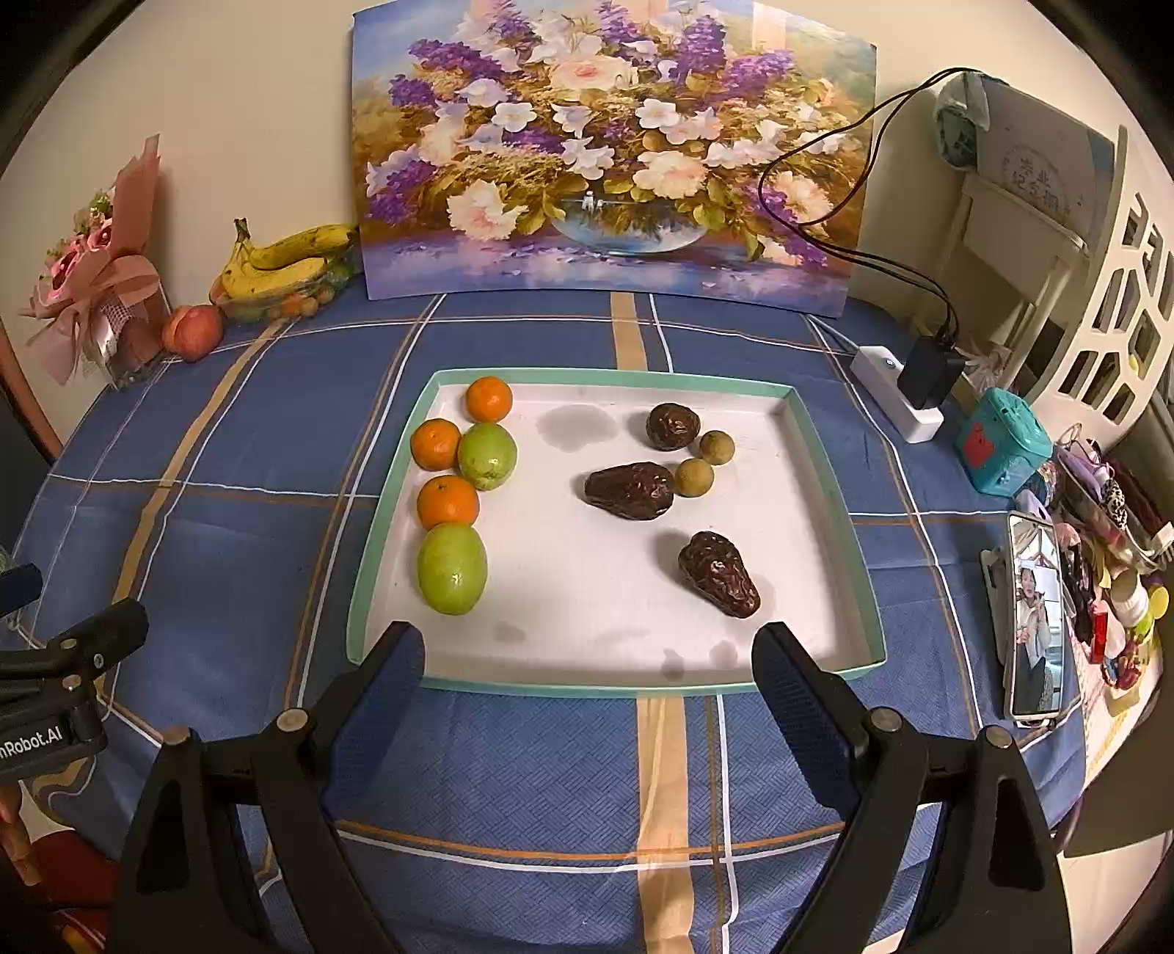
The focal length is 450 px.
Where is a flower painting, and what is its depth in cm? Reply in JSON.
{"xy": [532, 144], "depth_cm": 35.9}
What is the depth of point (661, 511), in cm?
27.3
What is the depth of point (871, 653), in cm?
21.7
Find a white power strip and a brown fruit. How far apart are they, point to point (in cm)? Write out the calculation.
White power strip: at (874, 365), depth ≈ 38.3 cm
Brown fruit: at (674, 425), depth ≈ 30.5 cm
Offset in the image plane ≈ 25.5 cm
Depth offset = 38.3 - 30.5 = 7.8 cm
Straight-line distance = √(offset in the image plane² + depth offset²) = √(25.5² + 7.8²) = 26.7 cm
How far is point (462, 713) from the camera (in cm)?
21.5
